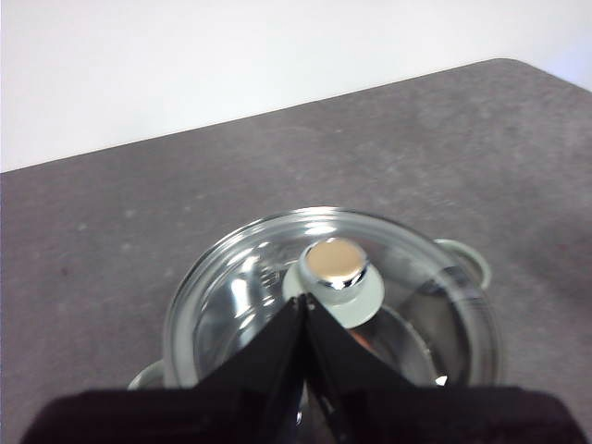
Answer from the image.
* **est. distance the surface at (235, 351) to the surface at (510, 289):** 347 millimetres.
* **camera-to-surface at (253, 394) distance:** 66 millimetres.
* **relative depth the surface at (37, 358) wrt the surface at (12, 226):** -154 millimetres.
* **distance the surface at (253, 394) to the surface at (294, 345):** 38 millimetres.
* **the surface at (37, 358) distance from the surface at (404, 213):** 486 millimetres.
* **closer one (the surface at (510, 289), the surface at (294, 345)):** The surface at (294, 345).
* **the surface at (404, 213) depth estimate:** 614 millimetres.
